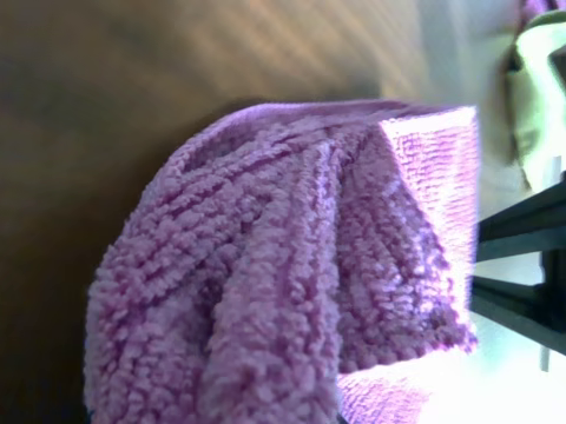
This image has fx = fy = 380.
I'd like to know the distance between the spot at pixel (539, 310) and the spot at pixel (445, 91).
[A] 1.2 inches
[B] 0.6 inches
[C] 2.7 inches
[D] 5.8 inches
[D] 5.8 inches

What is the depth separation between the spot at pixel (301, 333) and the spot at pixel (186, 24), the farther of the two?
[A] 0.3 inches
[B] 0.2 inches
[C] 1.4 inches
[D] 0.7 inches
[C] 1.4 inches

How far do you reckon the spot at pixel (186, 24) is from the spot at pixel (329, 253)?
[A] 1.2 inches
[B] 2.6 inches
[B] 2.6 inches

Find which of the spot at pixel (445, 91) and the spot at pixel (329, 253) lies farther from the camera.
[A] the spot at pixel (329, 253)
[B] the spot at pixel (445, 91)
[B] the spot at pixel (445, 91)

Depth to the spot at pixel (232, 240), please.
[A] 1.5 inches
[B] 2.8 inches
[B] 2.8 inches

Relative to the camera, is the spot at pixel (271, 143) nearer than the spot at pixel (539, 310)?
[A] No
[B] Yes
[B] Yes

